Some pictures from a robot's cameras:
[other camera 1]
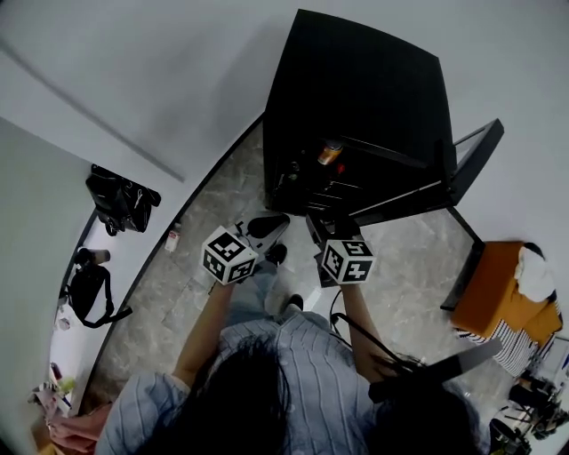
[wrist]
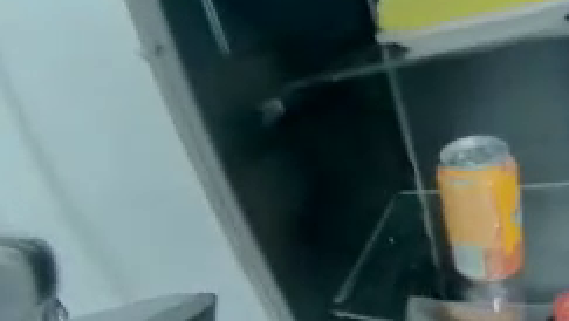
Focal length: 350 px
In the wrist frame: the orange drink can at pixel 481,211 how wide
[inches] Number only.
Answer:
2.6
